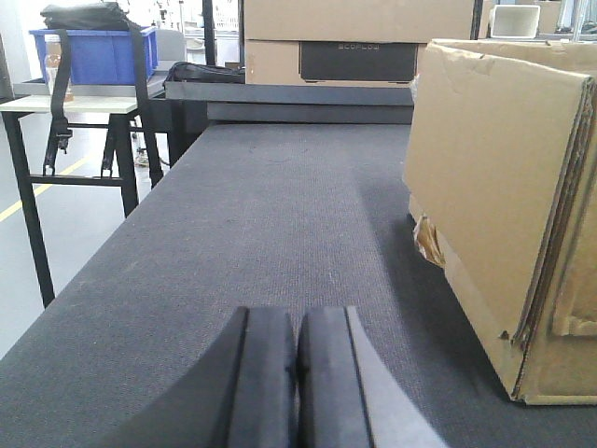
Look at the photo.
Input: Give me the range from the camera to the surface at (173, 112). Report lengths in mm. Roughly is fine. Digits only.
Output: 1227
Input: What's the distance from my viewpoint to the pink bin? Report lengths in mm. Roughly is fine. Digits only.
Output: not found
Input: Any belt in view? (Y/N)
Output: Y
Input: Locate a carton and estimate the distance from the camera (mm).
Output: (504, 206), 294 mm
